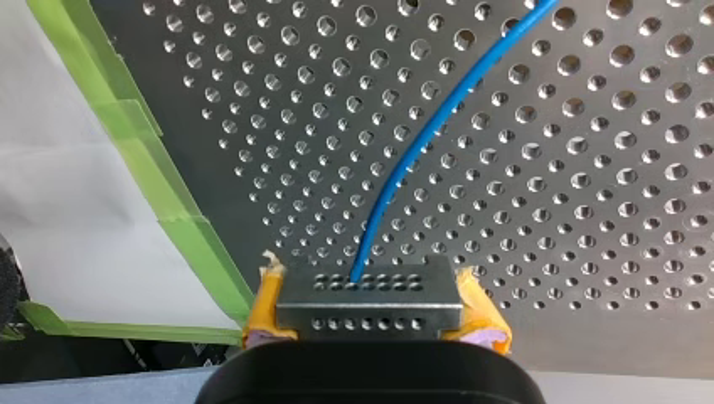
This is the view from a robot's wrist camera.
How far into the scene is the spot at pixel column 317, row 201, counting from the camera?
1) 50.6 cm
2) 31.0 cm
2) 31.0 cm
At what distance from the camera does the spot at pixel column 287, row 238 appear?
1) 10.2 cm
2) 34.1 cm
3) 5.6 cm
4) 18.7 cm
2) 34.1 cm
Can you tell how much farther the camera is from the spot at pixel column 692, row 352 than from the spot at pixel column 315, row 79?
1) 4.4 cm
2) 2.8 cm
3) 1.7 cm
1) 4.4 cm
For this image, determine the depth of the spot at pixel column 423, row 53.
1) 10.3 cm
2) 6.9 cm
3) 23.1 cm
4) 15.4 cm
3) 23.1 cm
